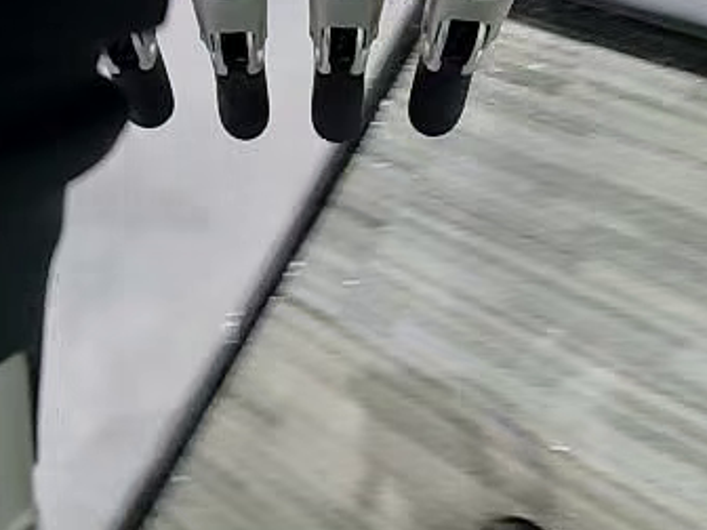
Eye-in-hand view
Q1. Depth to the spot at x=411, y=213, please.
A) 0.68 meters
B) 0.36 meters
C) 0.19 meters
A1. A

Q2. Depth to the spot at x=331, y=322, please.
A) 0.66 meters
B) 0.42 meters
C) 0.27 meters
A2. A

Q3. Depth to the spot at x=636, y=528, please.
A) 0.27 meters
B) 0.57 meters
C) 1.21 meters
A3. B

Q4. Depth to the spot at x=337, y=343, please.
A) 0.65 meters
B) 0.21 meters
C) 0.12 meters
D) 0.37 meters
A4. A

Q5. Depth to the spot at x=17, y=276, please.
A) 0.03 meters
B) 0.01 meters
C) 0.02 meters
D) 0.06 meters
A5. D

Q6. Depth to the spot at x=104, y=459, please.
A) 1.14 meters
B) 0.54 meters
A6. B

